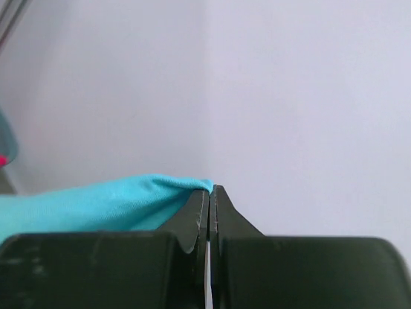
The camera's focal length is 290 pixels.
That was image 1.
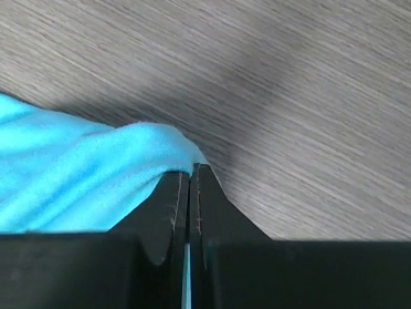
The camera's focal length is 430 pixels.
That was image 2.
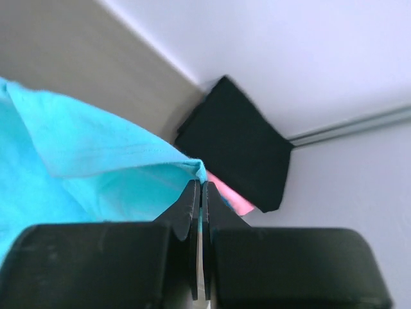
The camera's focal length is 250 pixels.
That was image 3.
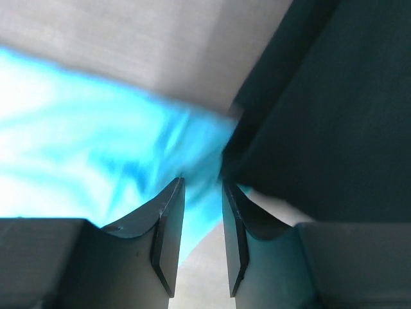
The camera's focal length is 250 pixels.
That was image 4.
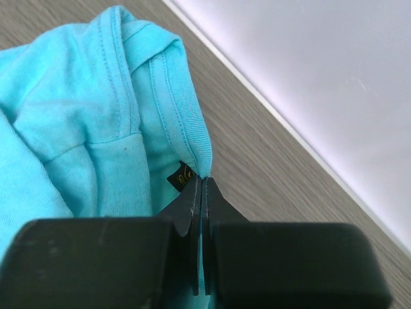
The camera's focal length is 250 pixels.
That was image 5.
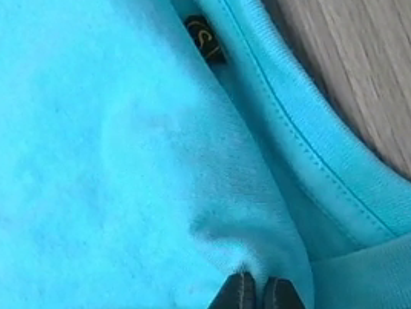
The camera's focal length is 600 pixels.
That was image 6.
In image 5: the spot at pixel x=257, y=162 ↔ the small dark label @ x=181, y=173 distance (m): 0.057
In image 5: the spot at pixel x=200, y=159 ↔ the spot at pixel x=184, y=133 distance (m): 0.017
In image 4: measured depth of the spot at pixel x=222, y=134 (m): 0.148
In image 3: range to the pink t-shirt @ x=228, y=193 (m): 0.552
